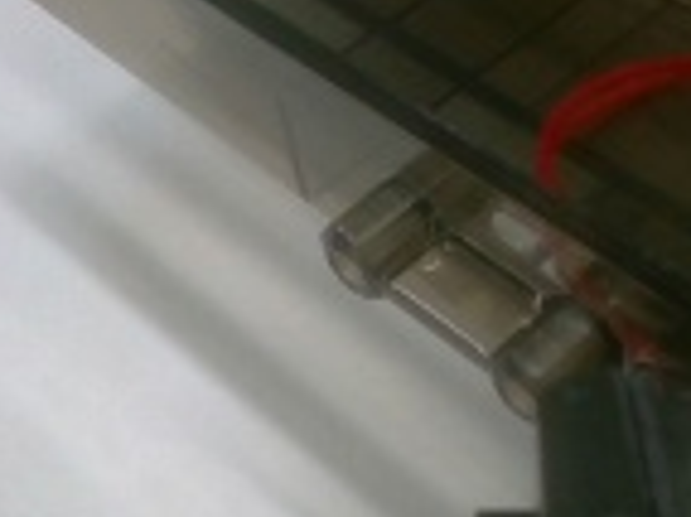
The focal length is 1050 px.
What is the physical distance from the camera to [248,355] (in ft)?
0.584

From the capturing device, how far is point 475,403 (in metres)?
0.165

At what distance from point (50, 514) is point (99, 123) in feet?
0.277

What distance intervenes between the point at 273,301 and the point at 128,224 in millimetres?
34

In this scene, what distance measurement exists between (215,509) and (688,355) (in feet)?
0.290

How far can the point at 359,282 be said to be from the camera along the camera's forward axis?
0.133 metres

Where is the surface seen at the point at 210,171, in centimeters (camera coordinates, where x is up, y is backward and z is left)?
(1.6, -20.6, 2.4)

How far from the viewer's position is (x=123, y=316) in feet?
0.614

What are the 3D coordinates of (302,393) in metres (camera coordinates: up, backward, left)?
(-0.022, -0.171, 0.007)

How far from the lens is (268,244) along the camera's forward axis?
0.193 m

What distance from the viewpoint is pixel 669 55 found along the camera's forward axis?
18.9 cm

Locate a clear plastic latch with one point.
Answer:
[461, 287]

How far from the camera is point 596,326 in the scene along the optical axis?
109mm

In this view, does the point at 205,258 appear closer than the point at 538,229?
No

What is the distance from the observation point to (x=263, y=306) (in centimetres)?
18.4

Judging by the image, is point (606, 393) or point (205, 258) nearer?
point (606, 393)

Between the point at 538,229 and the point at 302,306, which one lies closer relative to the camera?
the point at 538,229

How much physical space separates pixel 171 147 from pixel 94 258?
0.093 feet
